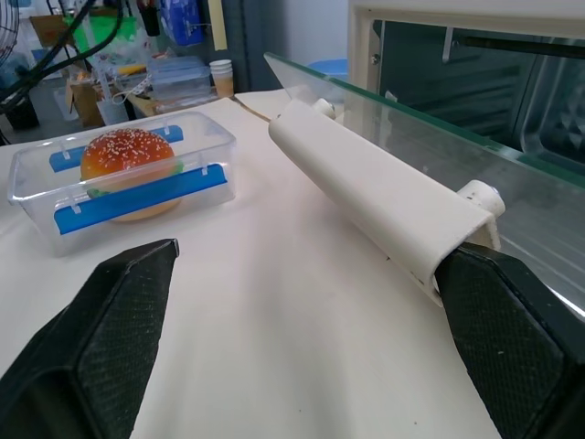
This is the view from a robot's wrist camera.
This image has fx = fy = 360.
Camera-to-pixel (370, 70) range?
About 0.251 metres
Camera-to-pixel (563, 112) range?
About 0.309 metres
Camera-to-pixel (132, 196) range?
About 0.310 metres
